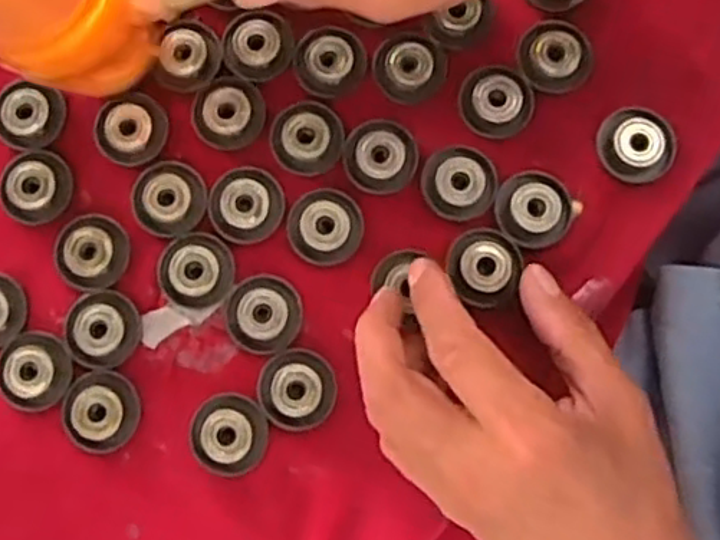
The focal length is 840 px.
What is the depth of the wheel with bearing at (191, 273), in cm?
37.0
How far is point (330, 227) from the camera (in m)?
0.367
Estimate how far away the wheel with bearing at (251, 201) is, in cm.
37.4
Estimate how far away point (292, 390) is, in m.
0.356
